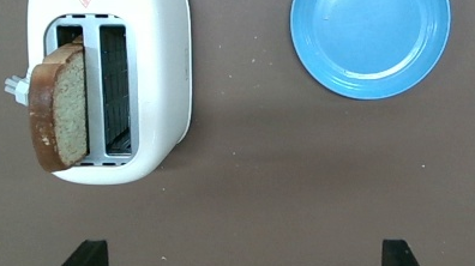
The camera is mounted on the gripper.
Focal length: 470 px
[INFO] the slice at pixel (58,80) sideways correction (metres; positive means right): -0.174
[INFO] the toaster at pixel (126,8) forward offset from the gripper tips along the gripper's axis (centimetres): 28.2
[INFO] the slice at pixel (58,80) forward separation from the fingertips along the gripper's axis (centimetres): 22.9
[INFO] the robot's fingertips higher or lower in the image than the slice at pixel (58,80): lower
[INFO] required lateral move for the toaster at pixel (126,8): left
